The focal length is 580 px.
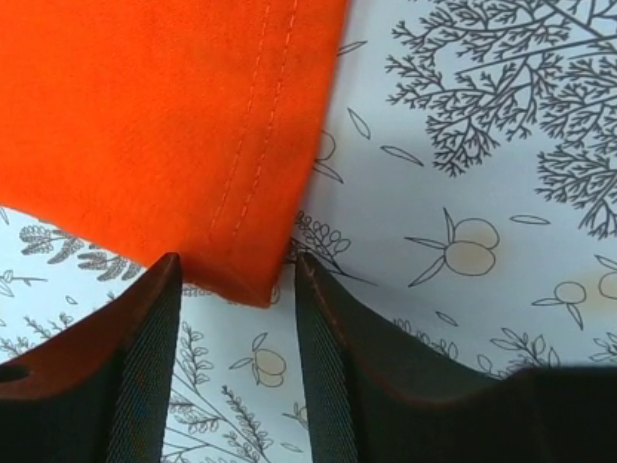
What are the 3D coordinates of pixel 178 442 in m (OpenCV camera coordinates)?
(-0.044, 0.072, 0.199)

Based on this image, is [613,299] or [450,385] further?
[613,299]

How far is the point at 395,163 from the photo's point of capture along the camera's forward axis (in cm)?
13.5

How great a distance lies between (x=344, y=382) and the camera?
0.084m

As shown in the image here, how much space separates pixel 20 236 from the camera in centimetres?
17.8

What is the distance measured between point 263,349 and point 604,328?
85 mm

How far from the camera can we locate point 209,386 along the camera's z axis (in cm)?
18.3

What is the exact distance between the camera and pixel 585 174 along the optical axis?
0.411 feet

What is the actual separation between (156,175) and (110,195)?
0.058 feet

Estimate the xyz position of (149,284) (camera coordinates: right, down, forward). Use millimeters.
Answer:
(-33, 11, 118)

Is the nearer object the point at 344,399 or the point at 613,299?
the point at 344,399

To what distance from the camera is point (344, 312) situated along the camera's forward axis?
10.6cm

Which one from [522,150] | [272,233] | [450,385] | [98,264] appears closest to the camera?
[450,385]

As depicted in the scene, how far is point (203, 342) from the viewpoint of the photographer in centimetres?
17.5

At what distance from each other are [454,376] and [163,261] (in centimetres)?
7.9

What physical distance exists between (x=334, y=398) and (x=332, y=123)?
0.065 metres

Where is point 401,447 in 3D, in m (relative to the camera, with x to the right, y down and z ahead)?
(0.008, 0.019, 0.055)

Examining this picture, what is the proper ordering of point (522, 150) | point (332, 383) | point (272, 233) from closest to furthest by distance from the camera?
point (332, 383), point (522, 150), point (272, 233)

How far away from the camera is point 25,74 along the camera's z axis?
14.8 centimetres

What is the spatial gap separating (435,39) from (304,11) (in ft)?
0.091

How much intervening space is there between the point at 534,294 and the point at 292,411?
0.078 m

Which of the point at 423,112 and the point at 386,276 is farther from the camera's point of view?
the point at 386,276

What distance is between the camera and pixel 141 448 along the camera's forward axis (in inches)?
3.80
